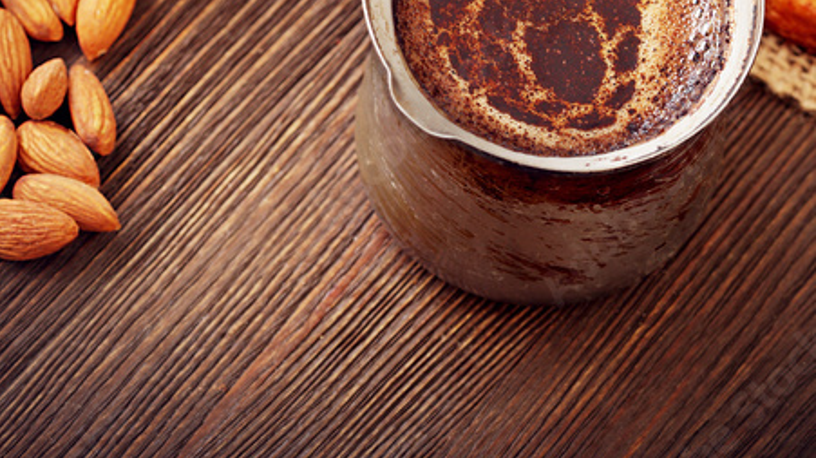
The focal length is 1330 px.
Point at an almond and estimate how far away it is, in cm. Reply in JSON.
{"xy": [6, 57], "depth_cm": 29.0}
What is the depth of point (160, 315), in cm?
29.4
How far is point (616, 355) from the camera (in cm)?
29.3
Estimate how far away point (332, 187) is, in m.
0.301
